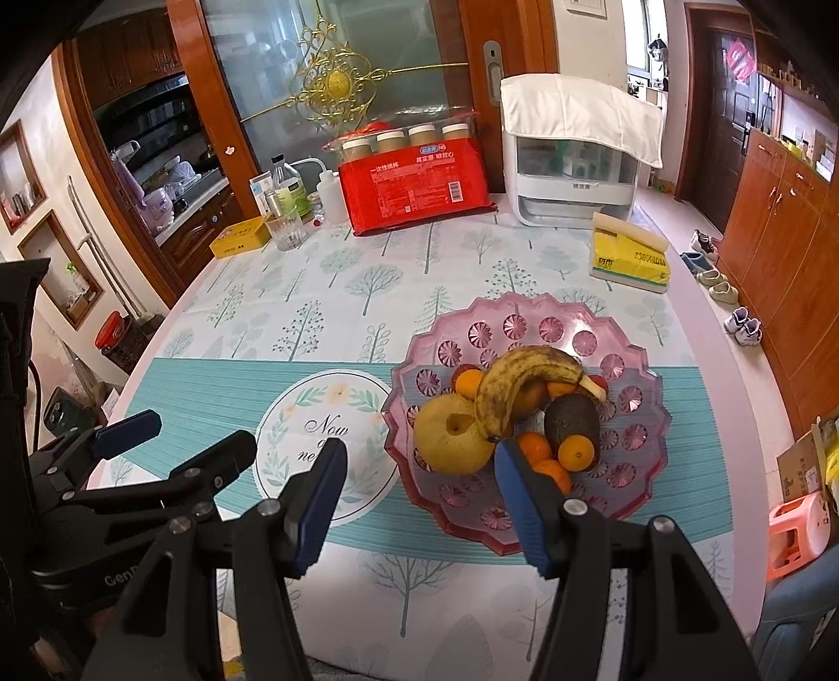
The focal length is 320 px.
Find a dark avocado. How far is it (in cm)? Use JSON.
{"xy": [572, 415], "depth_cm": 26.8}
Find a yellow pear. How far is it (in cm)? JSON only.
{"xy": [450, 443], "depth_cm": 24.4}
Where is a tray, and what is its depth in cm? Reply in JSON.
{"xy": [467, 507], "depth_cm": 24.6}
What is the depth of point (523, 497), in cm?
8.8
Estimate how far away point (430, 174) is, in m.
0.541
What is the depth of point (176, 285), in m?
1.170
